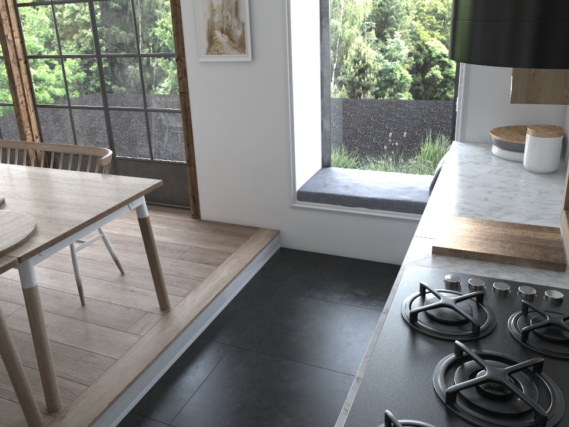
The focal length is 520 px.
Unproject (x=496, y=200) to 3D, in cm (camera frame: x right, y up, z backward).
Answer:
(90, 6, -226)

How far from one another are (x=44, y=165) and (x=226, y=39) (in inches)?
94.3

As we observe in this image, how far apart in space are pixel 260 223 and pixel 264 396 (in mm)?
1651

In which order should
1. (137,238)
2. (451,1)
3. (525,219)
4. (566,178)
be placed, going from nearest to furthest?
(566,178)
(525,219)
(451,1)
(137,238)

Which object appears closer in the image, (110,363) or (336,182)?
(110,363)

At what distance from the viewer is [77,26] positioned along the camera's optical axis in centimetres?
409

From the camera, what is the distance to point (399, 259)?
3611 millimetres

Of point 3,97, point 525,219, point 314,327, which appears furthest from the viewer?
point 3,97

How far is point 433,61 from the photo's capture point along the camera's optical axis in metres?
3.61

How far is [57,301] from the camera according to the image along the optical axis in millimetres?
3048

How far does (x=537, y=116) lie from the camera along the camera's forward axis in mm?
2962

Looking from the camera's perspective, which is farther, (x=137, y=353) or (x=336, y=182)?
(x=336, y=182)

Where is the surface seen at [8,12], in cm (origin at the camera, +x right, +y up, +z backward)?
(-235, 171, -422)

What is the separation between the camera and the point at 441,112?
3725 mm

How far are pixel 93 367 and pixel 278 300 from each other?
118 centimetres

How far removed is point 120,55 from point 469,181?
114 inches

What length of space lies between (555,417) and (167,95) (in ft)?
11.5

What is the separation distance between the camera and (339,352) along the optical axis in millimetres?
2770

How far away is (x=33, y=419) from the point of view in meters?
2.12

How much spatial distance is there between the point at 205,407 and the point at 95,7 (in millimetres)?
3156

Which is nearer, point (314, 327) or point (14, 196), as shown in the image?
point (14, 196)

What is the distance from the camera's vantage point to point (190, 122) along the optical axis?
3.84 m

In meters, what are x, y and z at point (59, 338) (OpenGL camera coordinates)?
(-1.18, -0.66, -2.71)
